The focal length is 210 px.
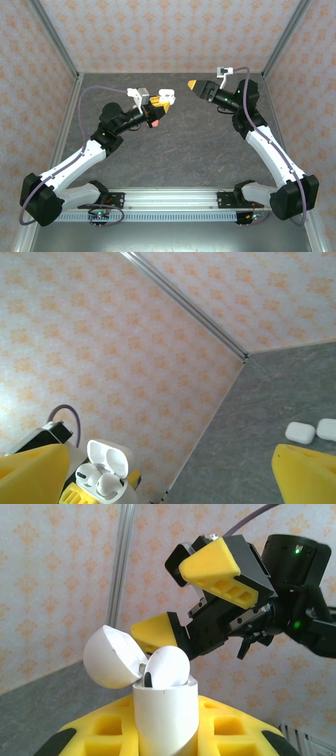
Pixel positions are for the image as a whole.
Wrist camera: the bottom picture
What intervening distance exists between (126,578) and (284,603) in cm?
66.1

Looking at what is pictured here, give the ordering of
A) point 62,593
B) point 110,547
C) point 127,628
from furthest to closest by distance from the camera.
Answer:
point 127,628 > point 110,547 > point 62,593

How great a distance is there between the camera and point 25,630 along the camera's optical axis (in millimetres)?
571

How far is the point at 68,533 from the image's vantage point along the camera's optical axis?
586mm

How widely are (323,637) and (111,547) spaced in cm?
71.8

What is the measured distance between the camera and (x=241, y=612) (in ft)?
0.687

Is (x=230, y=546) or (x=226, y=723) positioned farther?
(x=230, y=546)

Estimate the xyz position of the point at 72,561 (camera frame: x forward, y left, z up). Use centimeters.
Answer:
(63.1, 28.7, 21.4)

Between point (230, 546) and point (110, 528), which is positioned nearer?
point (230, 546)

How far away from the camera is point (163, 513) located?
0.703 metres

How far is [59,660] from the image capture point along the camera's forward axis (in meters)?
0.718

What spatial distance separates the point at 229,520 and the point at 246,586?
22.99 inches

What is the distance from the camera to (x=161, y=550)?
73.6cm

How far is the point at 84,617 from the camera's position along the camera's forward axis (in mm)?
757

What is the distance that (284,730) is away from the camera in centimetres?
64.8

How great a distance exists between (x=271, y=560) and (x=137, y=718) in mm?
252

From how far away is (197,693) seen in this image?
6.5 centimetres

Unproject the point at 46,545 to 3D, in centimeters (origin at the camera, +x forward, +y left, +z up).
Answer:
(54.5, 31.7, 22.7)

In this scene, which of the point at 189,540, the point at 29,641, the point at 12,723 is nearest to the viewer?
the point at 12,723

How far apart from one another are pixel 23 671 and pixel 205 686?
60.0cm

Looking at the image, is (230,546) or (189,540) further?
(189,540)

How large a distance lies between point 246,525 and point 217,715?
0.676 meters

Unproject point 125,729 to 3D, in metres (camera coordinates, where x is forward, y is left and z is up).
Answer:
(0.061, 0.012, -0.029)
